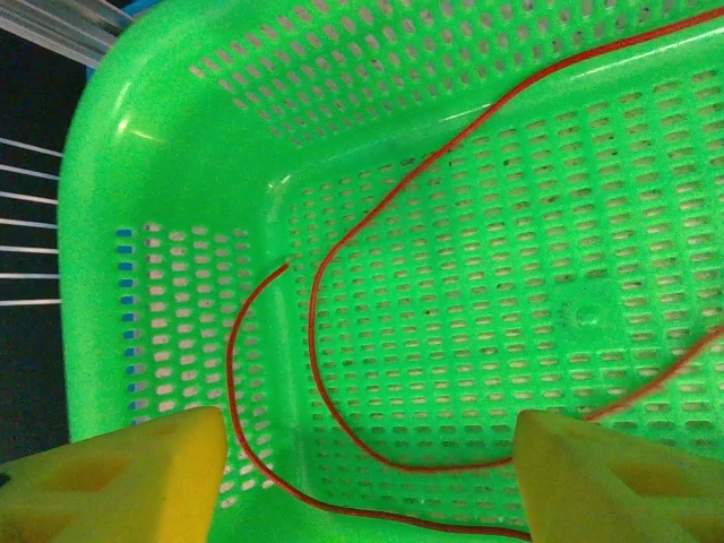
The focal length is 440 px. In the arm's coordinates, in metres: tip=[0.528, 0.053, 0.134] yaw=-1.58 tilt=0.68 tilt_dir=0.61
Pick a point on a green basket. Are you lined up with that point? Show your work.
Green basket: at (541, 272)
Going straight down, the gripper lands at: (477, 365)
Offset right in the image: about 0.028 m
Offset up in the image: about 0.040 m
Image right, in the arm's axes = (cos(yaw), sin(yaw)) = (cos(-1.58), sin(-1.58)) = (-0.009, -1.000)
Image up, in the arm's axes = (-sin(yaw), cos(yaw)) = (1.000, -0.009)
Move = offset right * image right + offset up * image up = 0.028 * (-0.009, -1.000) + 0.040 * (1.000, -0.009) = (0.040, -0.028) m
Goal = tip + move = (0.528, 0.053) + (0.040, -0.028) = (0.568, 0.025) m
Distance to move = sqrt(0.040^2 + (-0.028)^2) = 0.049 m
Lined up (within 0.02 m)? 0.049 >= 0.02, so no
